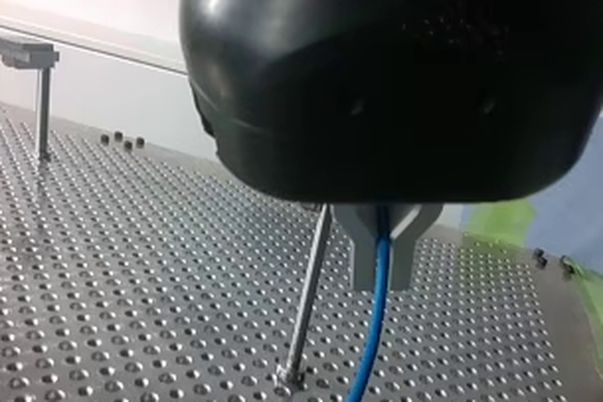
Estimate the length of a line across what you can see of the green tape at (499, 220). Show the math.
Actual span ≈ 6.7 cm
Opposite edges: (471, 213), (528, 224)
Apparent span = sqrt((528 - 471)^2 + (224 - 213)^2) = 58 px
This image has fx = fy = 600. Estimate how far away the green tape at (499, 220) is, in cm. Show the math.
Distance = focal length * actual span / apparent span = 600 * 6.7 / 58 = 69.3 cm
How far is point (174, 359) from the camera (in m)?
0.350
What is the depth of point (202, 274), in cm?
45.9
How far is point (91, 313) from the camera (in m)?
0.375
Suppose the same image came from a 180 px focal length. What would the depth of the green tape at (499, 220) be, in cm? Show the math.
Distance = focal length * actual span / apparent span = 180 * 6.7 / 58 = 20.8 cm
